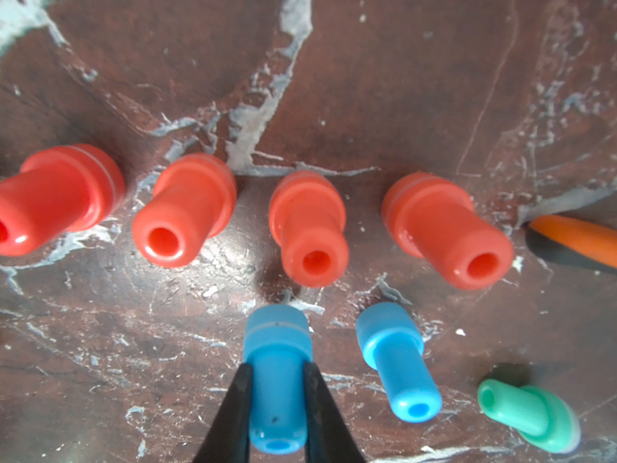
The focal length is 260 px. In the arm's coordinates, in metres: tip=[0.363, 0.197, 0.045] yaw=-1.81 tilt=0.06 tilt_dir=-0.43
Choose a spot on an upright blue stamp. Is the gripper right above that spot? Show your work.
Upright blue stamp: pixel (277, 340)
Where the gripper would land: (277, 375)
Error right in the image ≈ 0.000 m
Error up in the image ≈ 0.014 m
Image right, in the arm's axes = (cos(yaw), sin(yaw)) = (cos(-1.81), sin(-1.81)) = (-0.237, -0.972)
Image up, in the arm's axes = (-sin(yaw), cos(yaw)) = (0.972, -0.237)
Move = error right × image right + error up × image up = 0.000 × (-0.237, -0.972) + 0.014 × (0.972, -0.237) = (0.014, -0.003) m
Target = tip + move = (0.363, 0.197) + (0.014, -0.003) = (0.377, 0.194) m
Distance to move = √(0.014² + (-0.003)²) = 0.014 m
Lined up (within 0.02 m)? 0.014 < 0.02, so yes
